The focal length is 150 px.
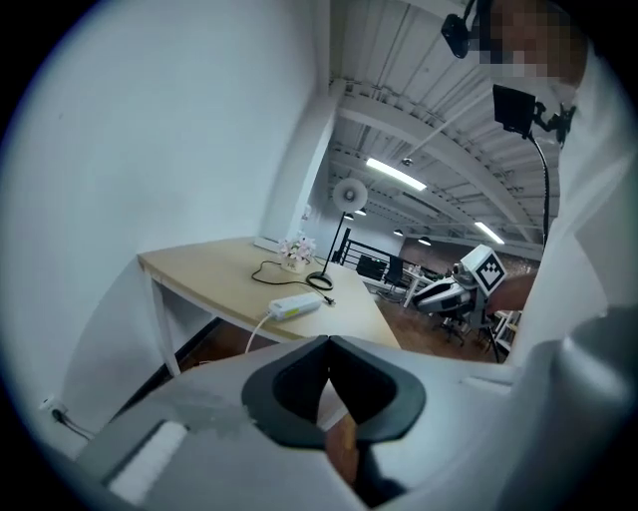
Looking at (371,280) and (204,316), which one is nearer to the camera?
(204,316)

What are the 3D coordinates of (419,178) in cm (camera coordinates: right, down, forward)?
(202.3, -163.4, 256.8)

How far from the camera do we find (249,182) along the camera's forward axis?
905 millimetres

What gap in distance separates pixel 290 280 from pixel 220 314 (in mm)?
327

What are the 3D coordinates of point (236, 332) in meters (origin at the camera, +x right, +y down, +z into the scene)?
(-0.721, 0.648, 1.119)

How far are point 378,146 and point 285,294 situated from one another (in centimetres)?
293.1

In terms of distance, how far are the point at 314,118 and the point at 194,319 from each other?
205.4 cm

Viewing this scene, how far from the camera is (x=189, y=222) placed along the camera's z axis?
0.55 m

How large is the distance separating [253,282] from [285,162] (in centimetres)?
129.6

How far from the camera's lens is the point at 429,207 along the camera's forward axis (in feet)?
11.20

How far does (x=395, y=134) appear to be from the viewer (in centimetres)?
143.2

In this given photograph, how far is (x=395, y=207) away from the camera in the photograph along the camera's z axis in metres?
3.92

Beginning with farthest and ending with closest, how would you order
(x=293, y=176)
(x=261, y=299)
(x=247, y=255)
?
(x=293, y=176)
(x=247, y=255)
(x=261, y=299)

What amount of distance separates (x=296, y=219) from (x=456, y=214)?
13.149 feet

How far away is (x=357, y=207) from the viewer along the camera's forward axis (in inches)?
23.51

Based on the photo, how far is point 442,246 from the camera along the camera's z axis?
3.99 meters

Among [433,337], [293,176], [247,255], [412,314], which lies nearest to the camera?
[247,255]

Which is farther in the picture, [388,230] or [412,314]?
[388,230]

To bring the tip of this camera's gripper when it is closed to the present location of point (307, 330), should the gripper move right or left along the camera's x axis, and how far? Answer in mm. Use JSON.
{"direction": "left", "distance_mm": 43}

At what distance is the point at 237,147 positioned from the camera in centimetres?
64.3

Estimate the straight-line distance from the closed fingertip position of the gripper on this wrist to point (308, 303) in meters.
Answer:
0.36

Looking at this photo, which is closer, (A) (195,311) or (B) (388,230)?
(A) (195,311)

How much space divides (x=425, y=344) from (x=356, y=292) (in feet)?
6.55

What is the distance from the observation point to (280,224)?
4.726 ft

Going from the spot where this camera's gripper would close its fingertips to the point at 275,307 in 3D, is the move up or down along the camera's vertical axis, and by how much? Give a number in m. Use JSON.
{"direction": "down", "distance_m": 0.078}

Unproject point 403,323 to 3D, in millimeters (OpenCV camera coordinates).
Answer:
(1402, 1130, 2258)

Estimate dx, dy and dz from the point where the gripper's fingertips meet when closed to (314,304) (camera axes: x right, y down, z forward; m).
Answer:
(-0.029, 0.105, 0.378)
